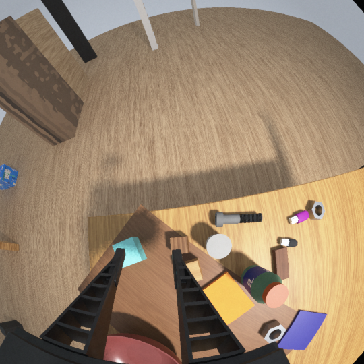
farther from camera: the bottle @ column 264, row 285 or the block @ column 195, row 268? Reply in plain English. Comparing how far the bottle @ column 264, row 285 and the block @ column 195, row 268 are from the camera, the farther is the block.
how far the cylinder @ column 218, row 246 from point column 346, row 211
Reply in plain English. Going straight from the cylinder @ column 218, row 246 to point column 346, row 211 covers 32.2 centimeters.
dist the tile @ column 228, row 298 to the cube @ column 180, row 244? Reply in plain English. The distance of the tile @ column 228, row 298 from the cube @ column 180, row 244 is about 12.9 centimeters.
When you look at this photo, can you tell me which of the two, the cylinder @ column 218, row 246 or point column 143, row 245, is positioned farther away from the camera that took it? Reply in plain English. Between the cylinder @ column 218, row 246 and point column 143, row 245, the one lying at greater depth is point column 143, row 245.
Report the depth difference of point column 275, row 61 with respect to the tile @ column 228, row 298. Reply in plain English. The depth of point column 275, row 61 minus the depth of the tile @ column 228, row 298 comes out to 103.4 centimeters.
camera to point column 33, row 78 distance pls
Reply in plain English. Point column 33, row 78 sits 66.8 centimeters from the camera.
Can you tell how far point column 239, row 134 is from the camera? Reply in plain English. From the viewpoint of this photo, point column 239, row 134 is 101.2 centimeters away.
